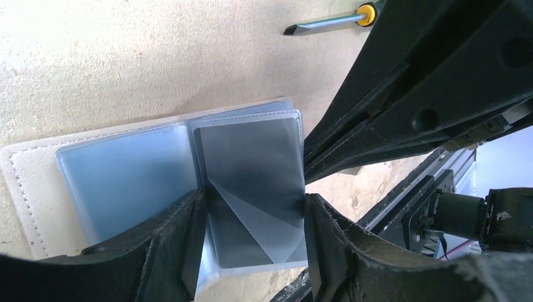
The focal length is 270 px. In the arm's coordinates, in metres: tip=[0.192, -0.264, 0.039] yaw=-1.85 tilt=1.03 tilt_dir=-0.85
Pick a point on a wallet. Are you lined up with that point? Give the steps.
Wallet: at (230, 152)
Spot straight below the gripper: (256, 197)
Gap right in the image: about -0.013 m
Gap up in the image: about 0.024 m
Image right, in the arm's axes = (cos(yaw), sin(yaw)) = (cos(-1.85), sin(-1.85)) = (-0.276, -0.961)
Image up, in the arm's axes = (-sin(yaw), cos(yaw)) = (0.961, -0.276)
Move = gap right * image right + gap up * image up = -0.013 * (-0.276, -0.961) + 0.024 * (0.961, -0.276) = (0.027, 0.006) m
New position = tip + move = (0.192, -0.264) + (0.027, 0.006) = (0.219, -0.258) m
Length of the move = sqrt(0.027^2 + 0.006^2) = 0.028 m
Lined up (within 0.02 m)? 0.028 >= 0.02, so no
